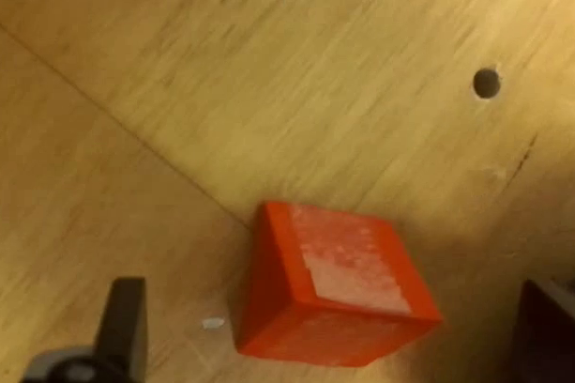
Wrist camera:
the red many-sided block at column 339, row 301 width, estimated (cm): 5.0
